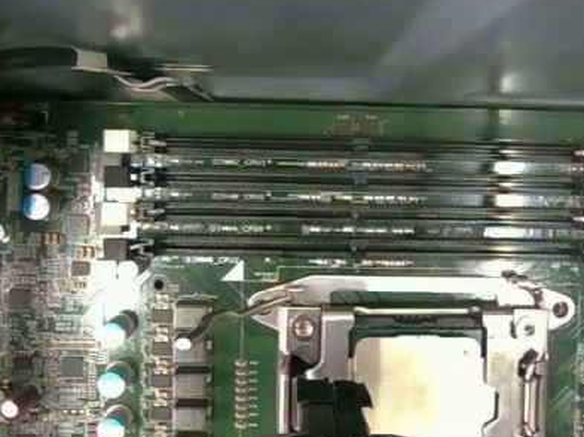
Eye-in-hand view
The distance from the camera to pixel (146, 345) is 18.8 cm.
Measured from the camera, pixel (190, 101) is 18.2 cm away.
Between pixel (458, 85) and pixel (474, 309), the one that comes first in depth is pixel (458, 85).
Pixel (385, 219) has a depth from the camera of 18.5 cm.
Pixel (445, 177) lies at roughly 18.4 cm from the camera.
The camera is separated from pixel (400, 302) by 18.7 cm.
